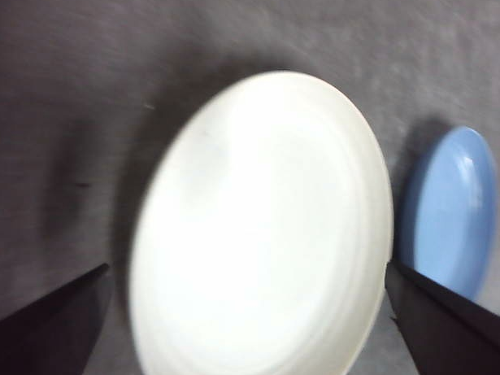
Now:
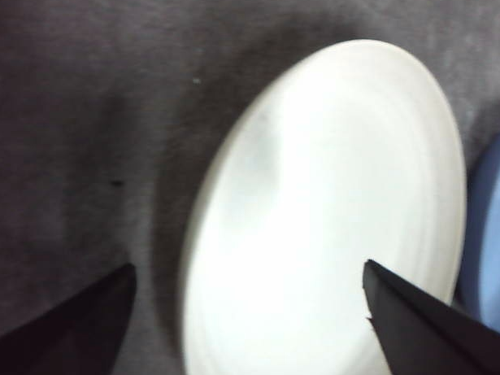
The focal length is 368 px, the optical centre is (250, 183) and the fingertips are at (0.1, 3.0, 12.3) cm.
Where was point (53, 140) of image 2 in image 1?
[31, 150]
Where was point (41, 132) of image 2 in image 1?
[22, 145]
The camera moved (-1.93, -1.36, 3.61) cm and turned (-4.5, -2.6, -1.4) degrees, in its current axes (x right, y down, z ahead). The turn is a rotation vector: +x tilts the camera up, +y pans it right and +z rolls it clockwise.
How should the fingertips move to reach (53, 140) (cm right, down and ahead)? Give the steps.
In image 1: (31, 150)
Lens distortion: small
Corrected for the turn = (31, 150) rotated by (4.5, 2.6, 1.4) degrees = (52, 117)
Shift in y = 117 - 140 = -23 px
Pixels from centre = 117 - 183 = -66 px
Depth = (focal length * move down - pixels from centre * move ahead) / shift = (368 * (-1.36) - (-66) * 3.61) / (-23) = (-500.48 - (-238.26)) / (-23) = -262.22 / (-23) = 11.4 cm
Right of the camera = (x - centre x) * depth / focal length = (53 - 250) * 11.4 / 368 = -6.1 cm
Down from the camera = (y - centre y) * depth / focal length = (140 - 183) * 11.4 / 368 = -1.3 cm
Offset = (right, down, depth) - fingertips = (-6.1, -1.3, 11.4) - (0.1, 3.0, 12.3) = (-6.2, -4.3, -0.9) cm
If I closed now, would that point be between the fingertips? no
